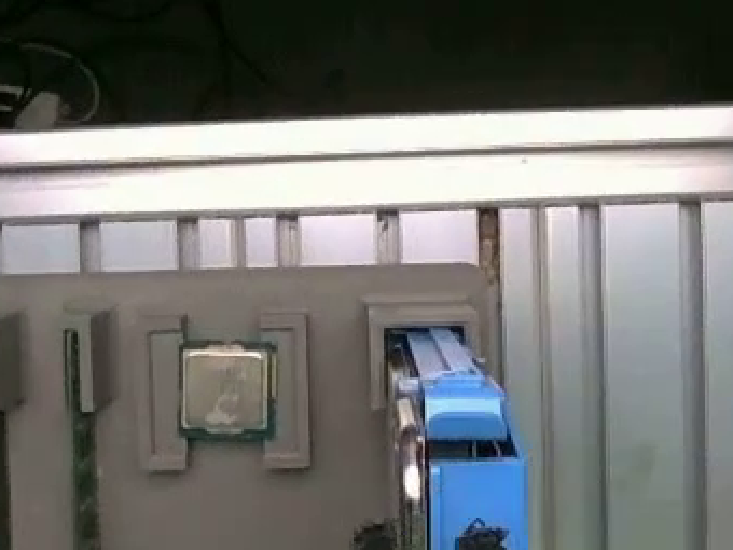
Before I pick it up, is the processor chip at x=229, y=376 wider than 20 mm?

yes

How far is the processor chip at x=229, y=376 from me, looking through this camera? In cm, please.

31.8

